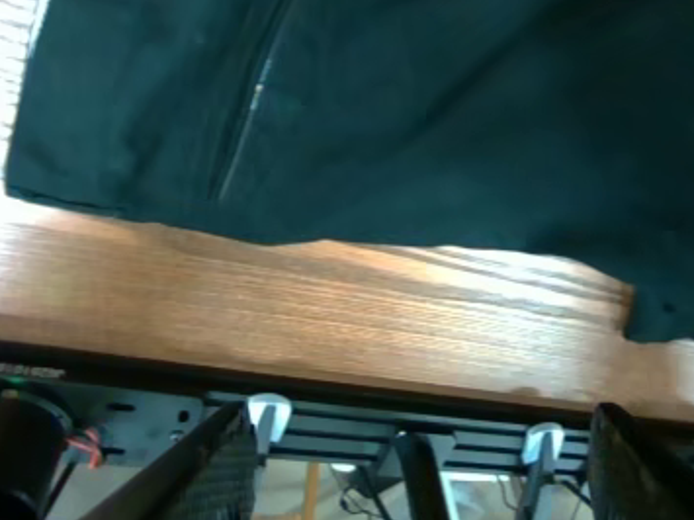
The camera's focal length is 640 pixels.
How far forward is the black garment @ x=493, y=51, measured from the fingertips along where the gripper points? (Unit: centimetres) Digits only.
22.0

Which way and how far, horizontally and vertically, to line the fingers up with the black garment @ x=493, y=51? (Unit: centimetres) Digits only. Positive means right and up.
(3.0, 0.9)

